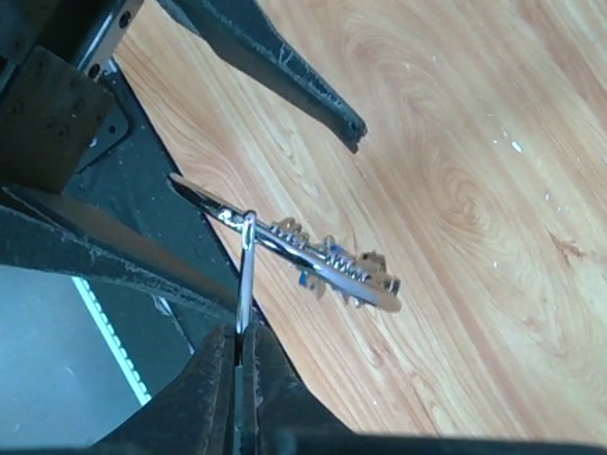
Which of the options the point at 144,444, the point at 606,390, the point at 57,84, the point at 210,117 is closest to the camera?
the point at 144,444

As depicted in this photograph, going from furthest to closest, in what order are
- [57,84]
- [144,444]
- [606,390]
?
[606,390] → [57,84] → [144,444]

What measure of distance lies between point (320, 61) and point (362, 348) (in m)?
0.209

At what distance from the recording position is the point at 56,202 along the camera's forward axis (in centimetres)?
16.9

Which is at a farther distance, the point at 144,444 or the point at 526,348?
the point at 526,348

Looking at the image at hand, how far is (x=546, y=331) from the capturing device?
411 millimetres

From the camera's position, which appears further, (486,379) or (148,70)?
(148,70)

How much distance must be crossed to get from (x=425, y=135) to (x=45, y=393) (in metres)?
0.380

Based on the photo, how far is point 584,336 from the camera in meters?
0.406

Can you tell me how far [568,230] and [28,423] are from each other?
461mm

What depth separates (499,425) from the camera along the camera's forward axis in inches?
16.50

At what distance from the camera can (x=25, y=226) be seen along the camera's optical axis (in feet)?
0.469

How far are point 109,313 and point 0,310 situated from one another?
0.114 meters

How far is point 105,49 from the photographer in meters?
0.189

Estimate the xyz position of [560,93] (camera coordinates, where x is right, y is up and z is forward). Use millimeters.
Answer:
(162, 85, 406)

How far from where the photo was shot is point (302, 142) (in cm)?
44.5

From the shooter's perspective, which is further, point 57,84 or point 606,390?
point 606,390

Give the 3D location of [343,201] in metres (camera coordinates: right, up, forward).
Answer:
(0.027, 0.019, 0.439)

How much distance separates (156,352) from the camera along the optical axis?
471 mm

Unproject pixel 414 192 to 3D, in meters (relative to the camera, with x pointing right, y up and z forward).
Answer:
(0.075, 0.024, 0.428)

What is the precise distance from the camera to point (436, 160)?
0.424 m

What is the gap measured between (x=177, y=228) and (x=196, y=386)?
1.252 feet
